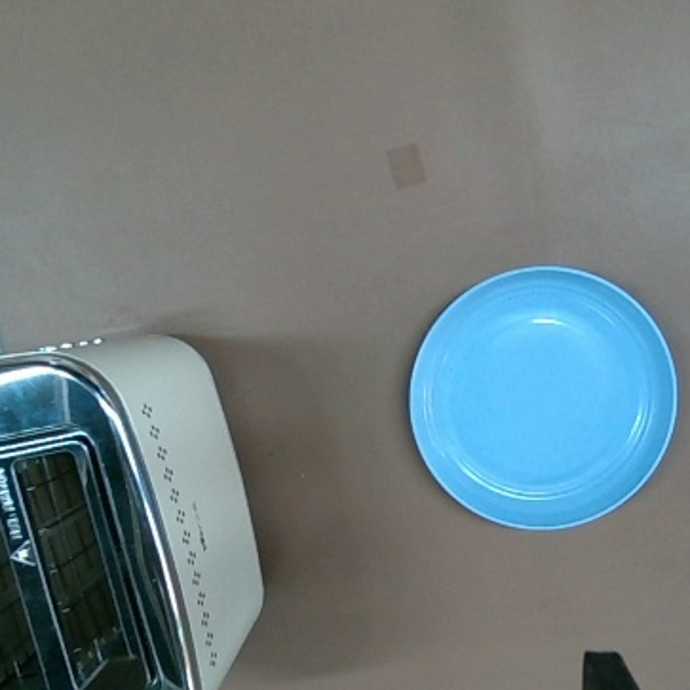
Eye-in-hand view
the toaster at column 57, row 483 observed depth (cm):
41
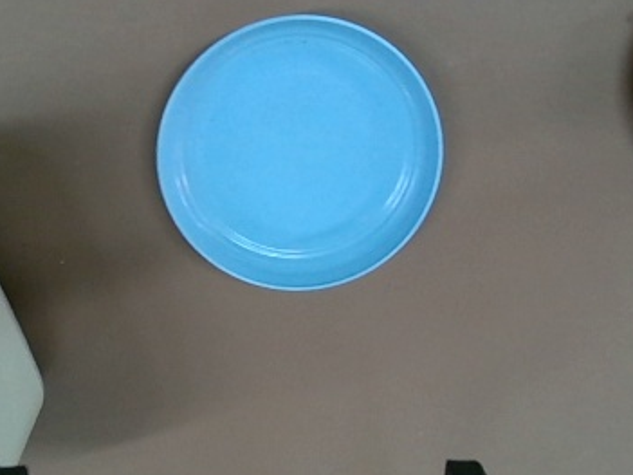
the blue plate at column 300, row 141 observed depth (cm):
50
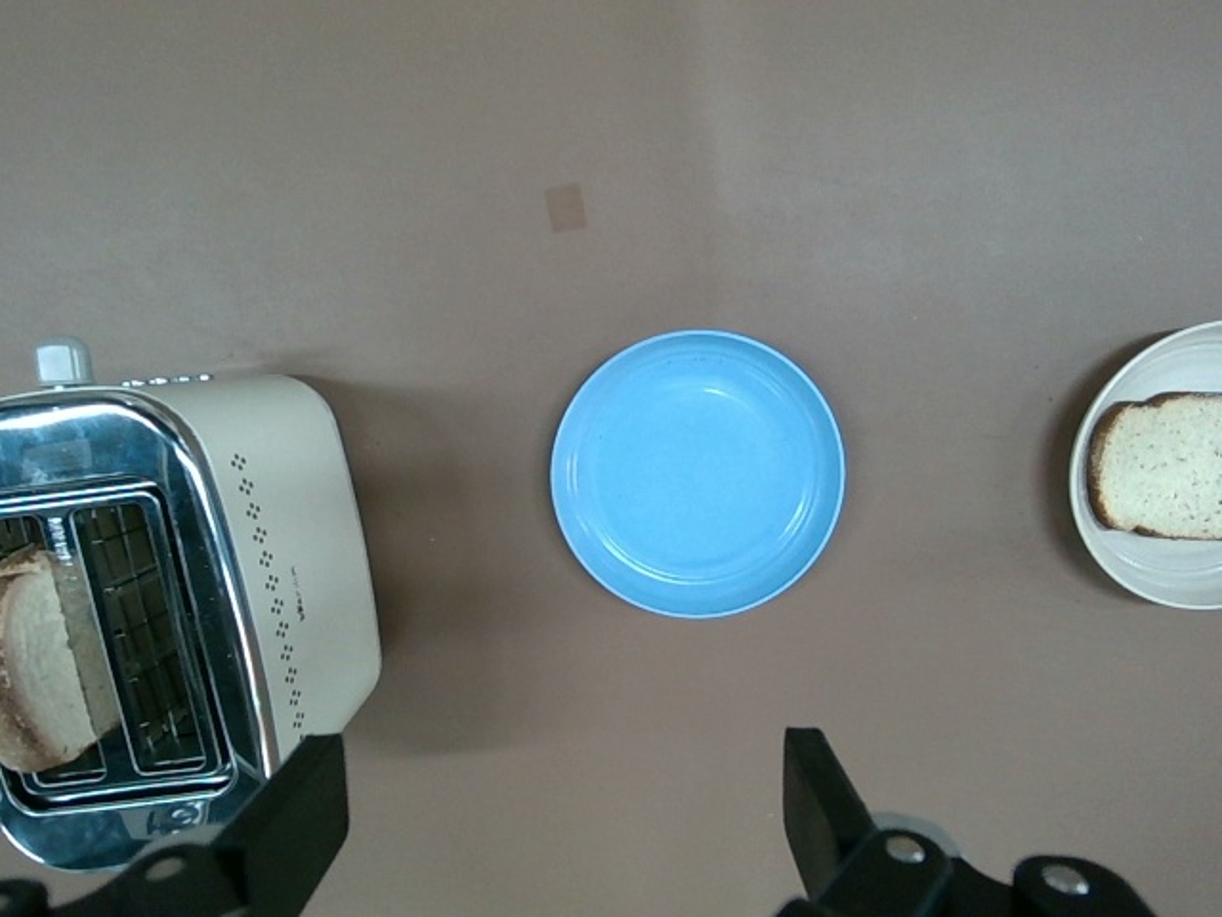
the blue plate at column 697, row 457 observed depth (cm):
51
